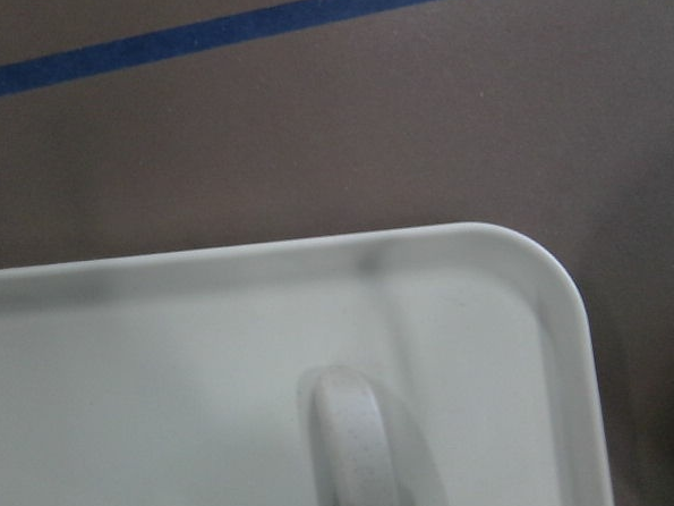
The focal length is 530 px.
**Question:** Estimate how far from the lens the point at (373, 48) is.
**Answer:** I'd estimate 6.8 in.

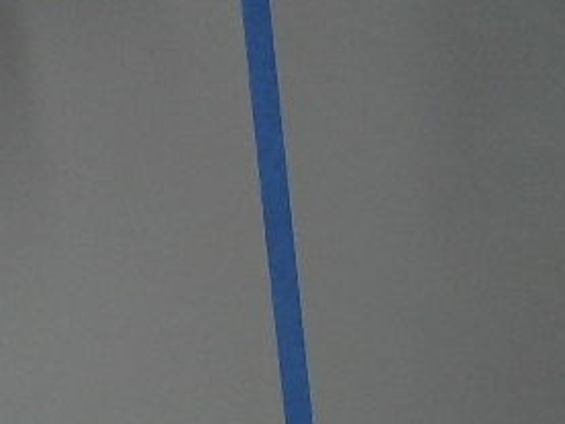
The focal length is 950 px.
**Question:** Estimate how far from the lens the point at (221, 125) is.
**Answer:** I'd estimate 13.3 in.

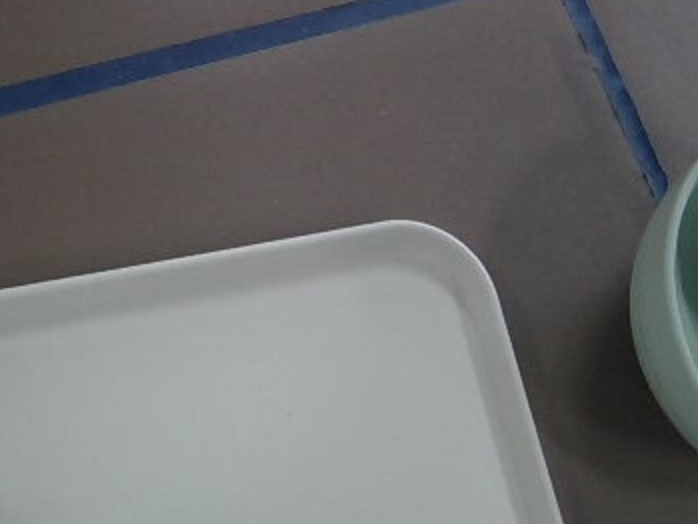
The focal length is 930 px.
**Question:** Estimate how far from the lens the point at (315, 495) is.
**Answer:** I'd estimate 11.5 in.

